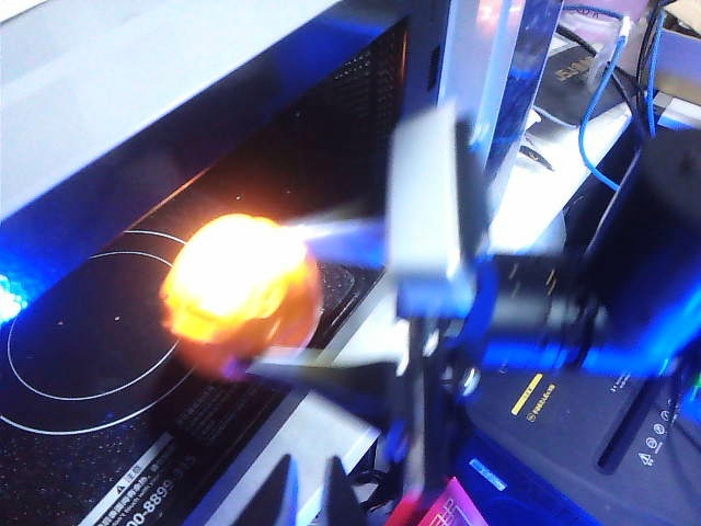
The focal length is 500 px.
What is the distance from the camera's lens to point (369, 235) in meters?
0.255

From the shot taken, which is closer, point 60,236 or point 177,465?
point 60,236

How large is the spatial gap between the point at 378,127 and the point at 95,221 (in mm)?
182

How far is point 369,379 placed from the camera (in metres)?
0.204

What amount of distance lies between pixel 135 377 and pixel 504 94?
28.5 cm

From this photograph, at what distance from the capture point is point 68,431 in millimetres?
300

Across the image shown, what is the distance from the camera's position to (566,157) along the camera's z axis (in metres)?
0.517

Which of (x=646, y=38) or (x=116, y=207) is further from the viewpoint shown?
(x=646, y=38)

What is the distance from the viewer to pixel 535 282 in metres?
0.224

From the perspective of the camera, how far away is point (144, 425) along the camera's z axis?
0.303 meters

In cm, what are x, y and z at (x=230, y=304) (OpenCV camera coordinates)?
(-5.7, 1.8, 22.1)

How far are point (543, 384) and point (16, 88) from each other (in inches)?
24.42

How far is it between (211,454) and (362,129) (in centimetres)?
21.0

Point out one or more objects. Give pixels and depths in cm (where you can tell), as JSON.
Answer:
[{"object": "orange", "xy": [236, 285], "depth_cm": 22.3}, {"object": "glass turntable", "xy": [89, 341]}]

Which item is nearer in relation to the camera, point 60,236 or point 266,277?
point 60,236

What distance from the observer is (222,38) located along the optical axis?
0.479 ft

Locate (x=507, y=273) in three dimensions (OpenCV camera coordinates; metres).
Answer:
(0.067, 0.004, 0.226)

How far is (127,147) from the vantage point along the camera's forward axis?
122 millimetres
